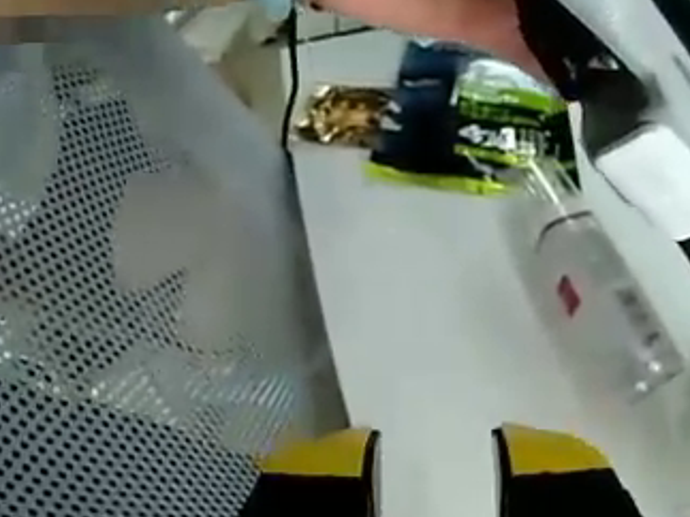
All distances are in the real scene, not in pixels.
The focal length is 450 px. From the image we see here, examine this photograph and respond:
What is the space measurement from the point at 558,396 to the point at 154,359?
0.510 ft

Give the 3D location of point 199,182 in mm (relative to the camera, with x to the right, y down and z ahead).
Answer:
(-69, -34, 202)

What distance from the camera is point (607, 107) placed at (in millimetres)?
78

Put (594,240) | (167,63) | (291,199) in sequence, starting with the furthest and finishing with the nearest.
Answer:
(291,199) → (167,63) → (594,240)

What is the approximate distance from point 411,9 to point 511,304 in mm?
133

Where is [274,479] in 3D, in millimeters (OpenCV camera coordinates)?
(-17, 48, 90)

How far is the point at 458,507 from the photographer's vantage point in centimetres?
14.8

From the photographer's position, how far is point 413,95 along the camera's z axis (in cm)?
27.6

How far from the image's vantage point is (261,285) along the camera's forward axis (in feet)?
0.698

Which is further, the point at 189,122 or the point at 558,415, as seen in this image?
the point at 189,122

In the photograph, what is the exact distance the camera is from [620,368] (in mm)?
163

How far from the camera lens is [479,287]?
7.83 inches

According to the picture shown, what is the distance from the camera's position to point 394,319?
0.646 ft

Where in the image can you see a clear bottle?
[605, 295]

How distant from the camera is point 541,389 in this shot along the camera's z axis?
6.57 inches

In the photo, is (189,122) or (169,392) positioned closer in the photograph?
(169,392)

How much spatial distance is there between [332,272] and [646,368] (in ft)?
0.481

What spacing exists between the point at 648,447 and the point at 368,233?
16.5cm

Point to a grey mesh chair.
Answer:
(7, 372)
